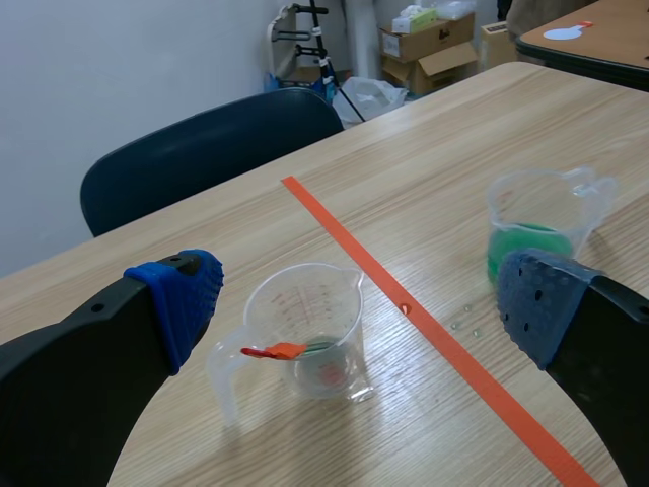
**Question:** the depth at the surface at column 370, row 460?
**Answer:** Approx. 0.297 metres

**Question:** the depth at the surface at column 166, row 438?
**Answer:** Approx. 0.336 metres

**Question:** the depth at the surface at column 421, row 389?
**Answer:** Approx. 0.330 metres

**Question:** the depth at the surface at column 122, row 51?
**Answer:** Approx. 1.056 metres

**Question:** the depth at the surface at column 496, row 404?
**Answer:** Approx. 0.310 metres

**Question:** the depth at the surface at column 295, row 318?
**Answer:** Approx. 0.366 metres

